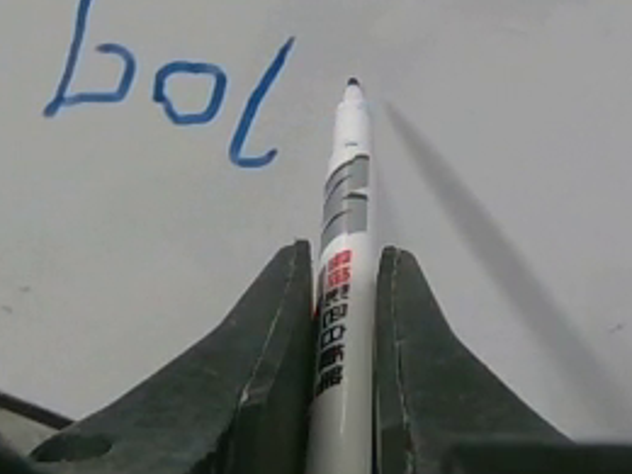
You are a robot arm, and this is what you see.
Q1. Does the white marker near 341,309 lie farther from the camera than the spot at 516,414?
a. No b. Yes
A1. b.

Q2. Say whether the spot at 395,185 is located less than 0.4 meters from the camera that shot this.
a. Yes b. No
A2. a.

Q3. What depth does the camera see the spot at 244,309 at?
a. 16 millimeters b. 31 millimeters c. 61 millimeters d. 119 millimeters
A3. d.

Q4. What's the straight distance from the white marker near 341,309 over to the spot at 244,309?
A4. 23 millimeters

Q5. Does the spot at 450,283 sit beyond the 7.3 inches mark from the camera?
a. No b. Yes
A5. b.

